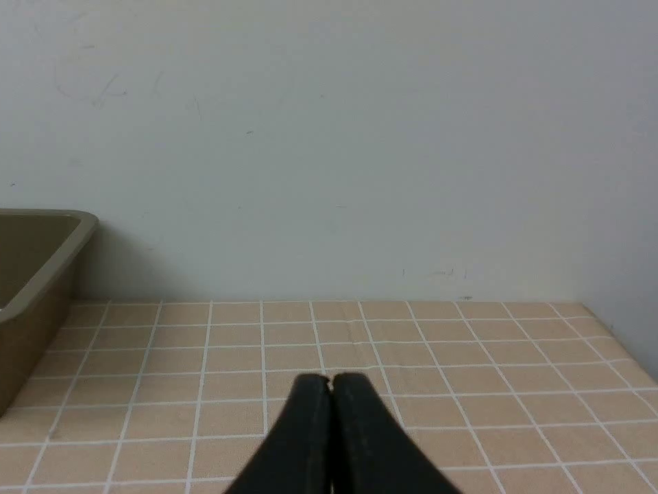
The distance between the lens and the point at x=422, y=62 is 55 centimeters.
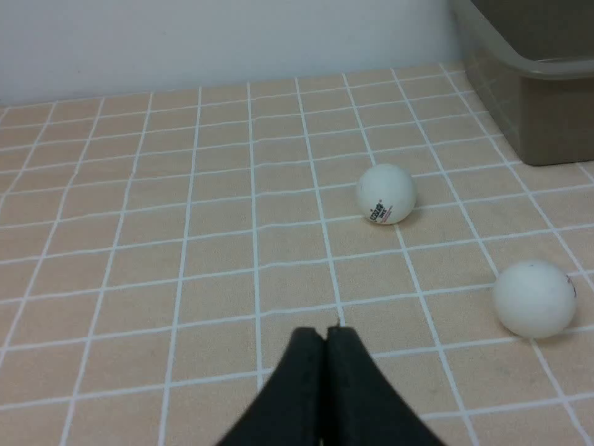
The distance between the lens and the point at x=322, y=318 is 32 centimeters.
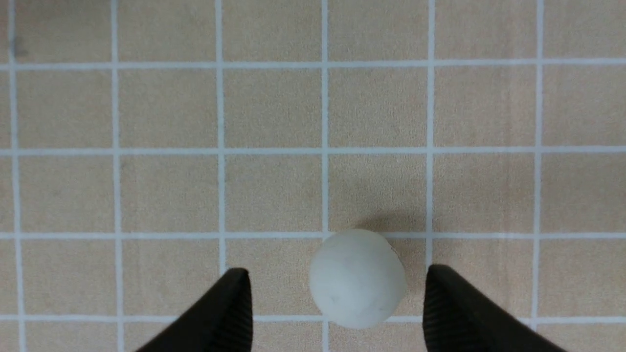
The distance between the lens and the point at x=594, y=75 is 21 centimeters.
